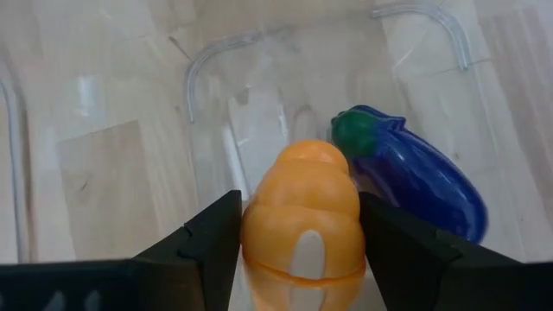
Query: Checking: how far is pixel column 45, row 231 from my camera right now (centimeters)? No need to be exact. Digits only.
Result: 15
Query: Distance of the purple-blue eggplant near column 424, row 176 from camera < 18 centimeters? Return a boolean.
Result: true
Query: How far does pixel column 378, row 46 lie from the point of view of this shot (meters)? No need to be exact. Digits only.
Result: 0.14
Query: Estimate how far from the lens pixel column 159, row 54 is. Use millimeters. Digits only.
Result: 148
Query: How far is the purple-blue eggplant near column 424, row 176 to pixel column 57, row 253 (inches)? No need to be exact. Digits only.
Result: 7
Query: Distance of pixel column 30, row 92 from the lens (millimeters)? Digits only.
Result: 154
